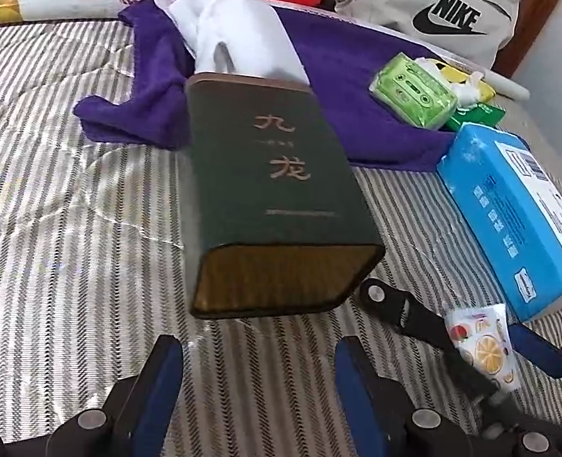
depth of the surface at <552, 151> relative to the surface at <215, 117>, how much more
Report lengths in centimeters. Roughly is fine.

Roughly 34 cm.

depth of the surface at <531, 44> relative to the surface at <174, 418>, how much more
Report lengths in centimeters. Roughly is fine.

Roughly 49 cm.

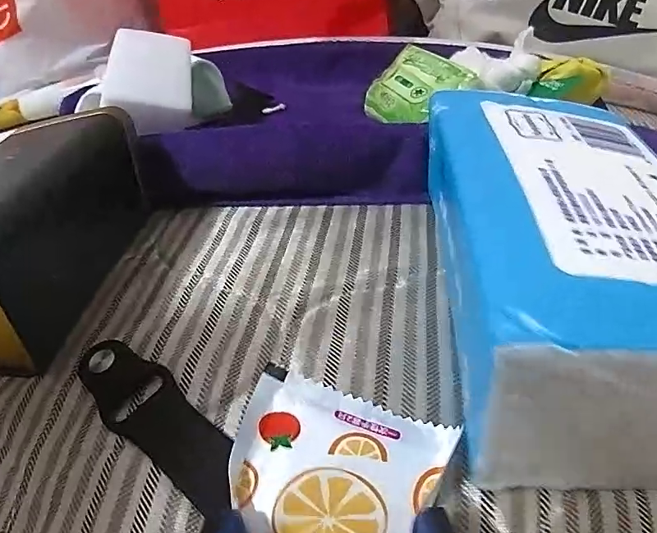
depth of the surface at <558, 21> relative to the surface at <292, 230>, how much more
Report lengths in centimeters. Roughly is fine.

Roughly 16 cm.

